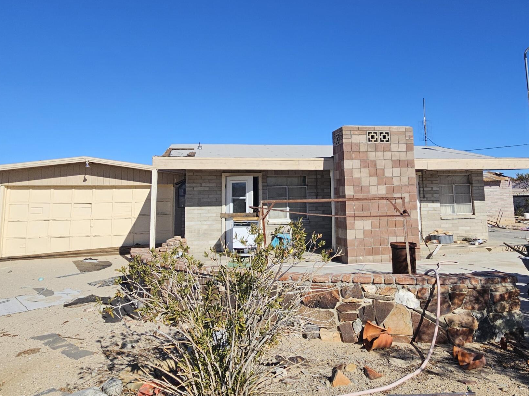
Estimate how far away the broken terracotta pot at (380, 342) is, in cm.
414.8
